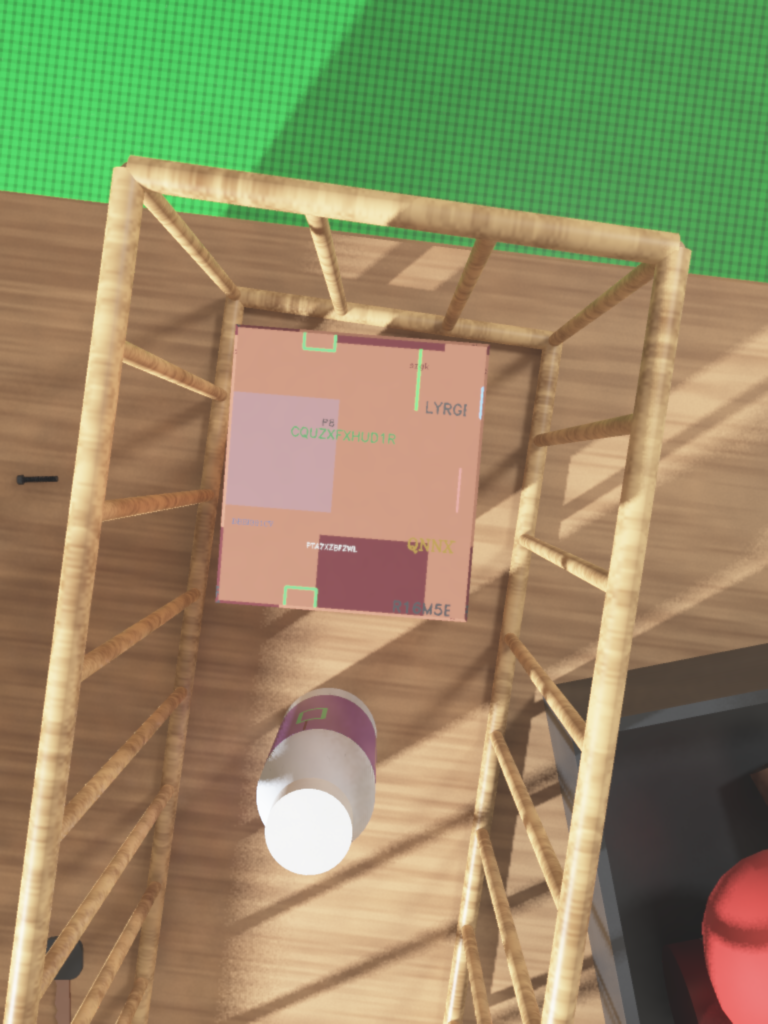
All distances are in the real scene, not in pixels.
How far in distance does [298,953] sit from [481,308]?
314 millimetres

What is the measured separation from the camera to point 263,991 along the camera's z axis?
0.488 m

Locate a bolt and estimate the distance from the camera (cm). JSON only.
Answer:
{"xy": [35, 479], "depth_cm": 47.4}

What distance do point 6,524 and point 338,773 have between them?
0.685 ft

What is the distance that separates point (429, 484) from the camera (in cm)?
25.3

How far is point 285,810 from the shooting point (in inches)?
13.96

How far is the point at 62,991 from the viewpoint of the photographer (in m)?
0.485

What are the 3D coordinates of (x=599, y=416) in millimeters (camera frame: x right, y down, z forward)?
(100, -44, 477)

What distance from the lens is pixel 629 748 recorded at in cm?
48.0

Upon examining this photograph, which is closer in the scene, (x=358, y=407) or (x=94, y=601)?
(x=358, y=407)

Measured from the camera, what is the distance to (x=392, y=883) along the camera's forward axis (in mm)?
486

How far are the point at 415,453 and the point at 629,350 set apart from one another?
0.832 feet

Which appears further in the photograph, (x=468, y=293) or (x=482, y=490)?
(x=482, y=490)

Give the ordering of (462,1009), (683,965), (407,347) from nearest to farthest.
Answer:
(407,347)
(683,965)
(462,1009)

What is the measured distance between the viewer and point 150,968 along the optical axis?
0.478 m

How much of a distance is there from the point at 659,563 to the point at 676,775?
9.9 centimetres

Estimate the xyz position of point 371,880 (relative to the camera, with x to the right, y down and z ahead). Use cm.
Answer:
(-0.6, 17.4, 48.6)

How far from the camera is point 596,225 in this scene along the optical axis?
0.270m
